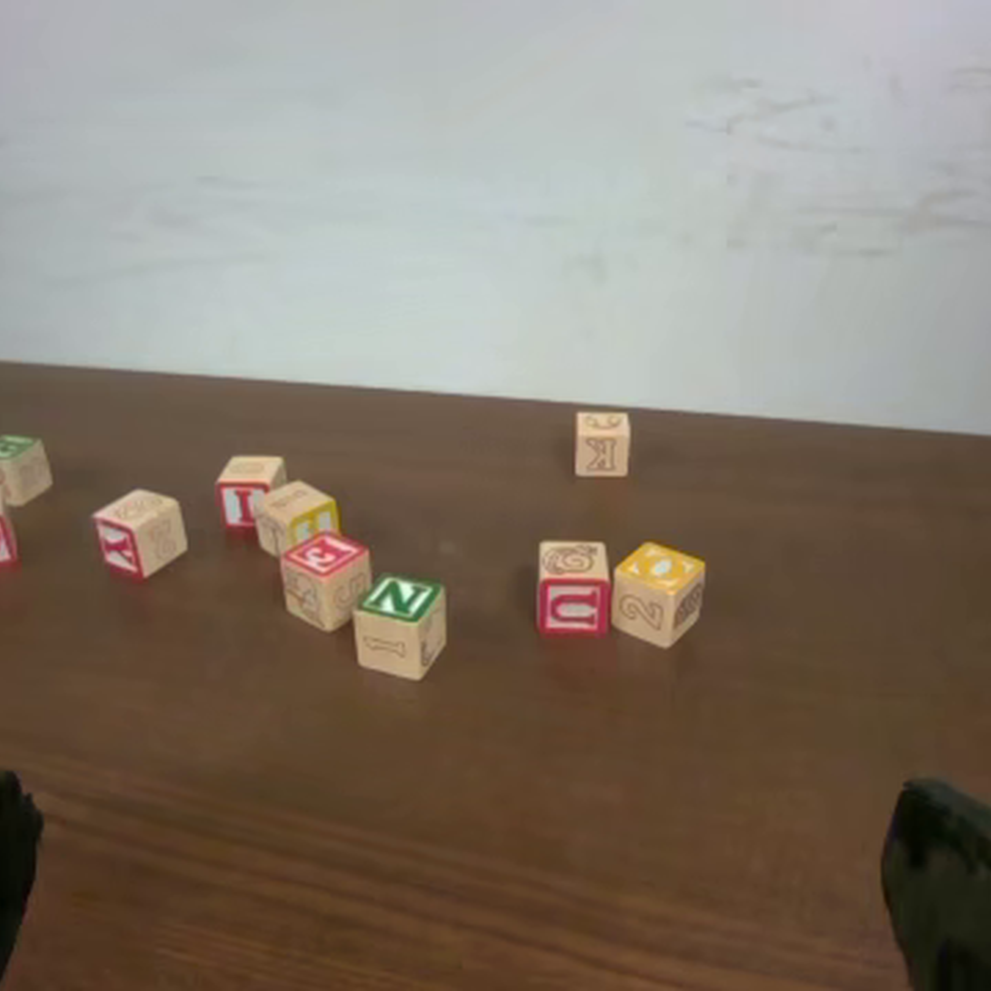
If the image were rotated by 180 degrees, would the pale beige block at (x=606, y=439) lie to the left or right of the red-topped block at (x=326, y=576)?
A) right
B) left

B

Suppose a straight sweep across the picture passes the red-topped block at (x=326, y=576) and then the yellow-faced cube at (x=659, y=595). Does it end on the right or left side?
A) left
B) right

B

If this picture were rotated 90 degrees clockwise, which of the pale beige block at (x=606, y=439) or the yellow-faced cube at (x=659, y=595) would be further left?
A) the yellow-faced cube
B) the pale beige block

A

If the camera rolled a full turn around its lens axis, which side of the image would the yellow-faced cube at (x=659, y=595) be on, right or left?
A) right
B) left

A

